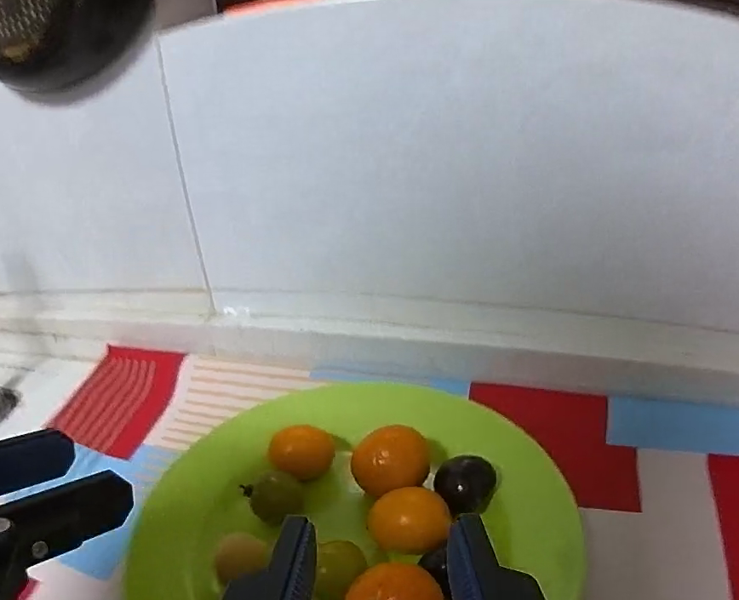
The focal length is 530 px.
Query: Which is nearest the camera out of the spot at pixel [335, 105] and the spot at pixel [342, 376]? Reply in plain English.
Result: That's the spot at pixel [335, 105].
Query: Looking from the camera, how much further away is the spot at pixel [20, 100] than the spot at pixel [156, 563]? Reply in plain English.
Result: Roughly 0.112 metres.
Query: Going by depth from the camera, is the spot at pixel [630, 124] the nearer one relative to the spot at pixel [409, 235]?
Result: yep
